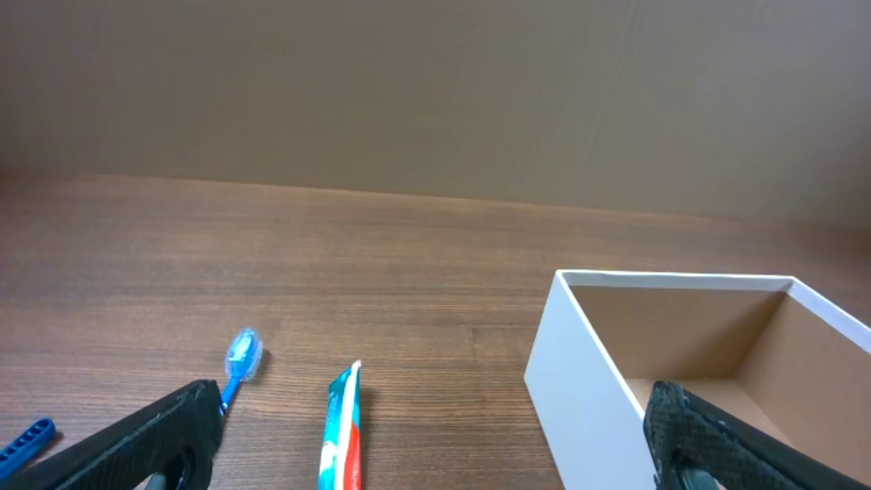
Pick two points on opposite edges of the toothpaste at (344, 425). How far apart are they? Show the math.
True size ≈ 2.0 cm
Endpoints: (325, 425), (359, 425)
Apparent size = 359 − 325 = 34 px
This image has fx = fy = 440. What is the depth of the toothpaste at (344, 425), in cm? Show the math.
Depth = focal length × true size ÷ apparent size = 440 × 2.0 ÷ 34 = 25.9 cm
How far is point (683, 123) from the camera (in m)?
0.601
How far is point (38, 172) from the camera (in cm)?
55.9
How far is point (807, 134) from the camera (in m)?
0.621
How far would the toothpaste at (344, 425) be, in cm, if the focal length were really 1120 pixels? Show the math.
Depth = focal length × true size ÷ apparent size = 1120 × 2.0 ÷ 34 = 65.9 cm
